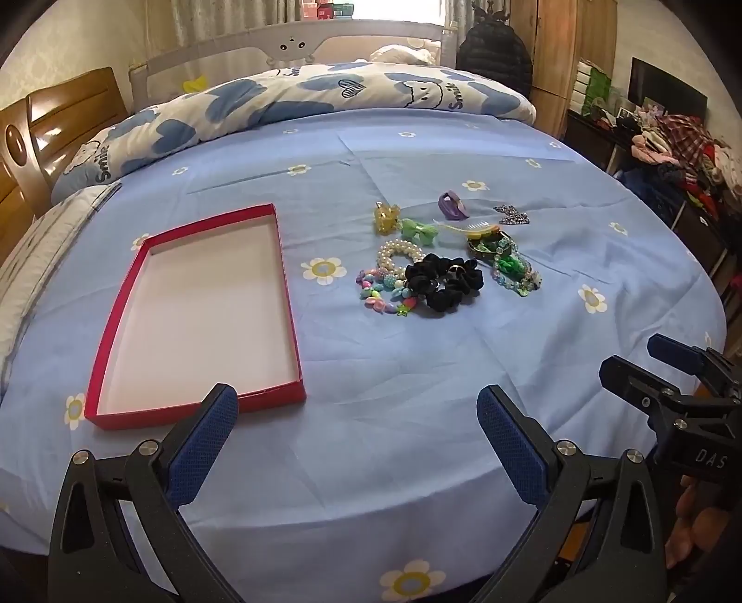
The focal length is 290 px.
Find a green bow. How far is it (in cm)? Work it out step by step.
Position in the image: (415, 230)
Edges: (400, 227), (434, 237)
Apparent size = √((434 − 400)² + (237 − 227)²) = 35 px
True size ≈ 4.5 cm
Distance = focal length × true size ÷ apparent size = 290 × 4.5 ÷ 35 = 37.3 cm
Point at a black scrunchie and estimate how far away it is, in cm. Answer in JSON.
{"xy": [445, 282], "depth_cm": 29.0}
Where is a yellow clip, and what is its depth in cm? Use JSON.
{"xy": [386, 218], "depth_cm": 35.2}
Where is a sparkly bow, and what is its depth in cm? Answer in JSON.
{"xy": [510, 215], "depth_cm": 40.1}
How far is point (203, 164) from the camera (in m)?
0.57
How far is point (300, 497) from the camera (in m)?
0.15
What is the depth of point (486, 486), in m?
0.15
